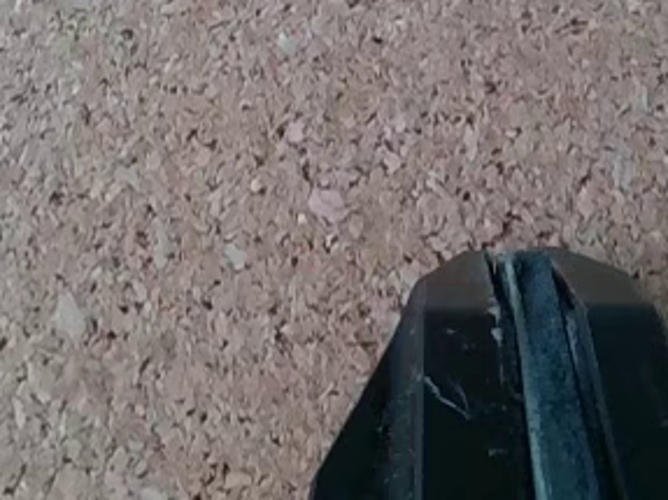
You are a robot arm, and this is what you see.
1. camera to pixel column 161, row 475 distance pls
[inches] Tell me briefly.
Looking through the camera, pixel column 161, row 475 is about 4.2 in away.
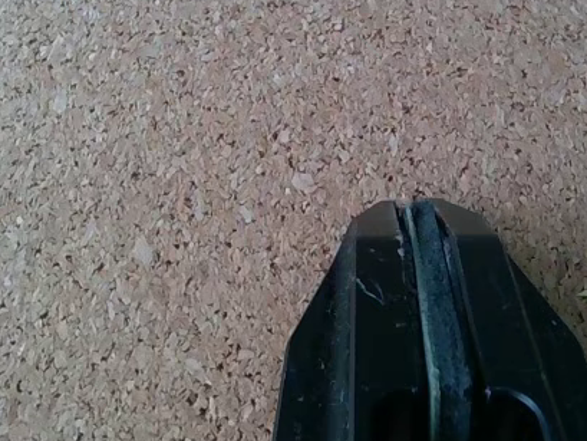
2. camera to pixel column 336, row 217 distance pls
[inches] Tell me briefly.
Looking through the camera, pixel column 336, row 217 is about 4.3 in away.
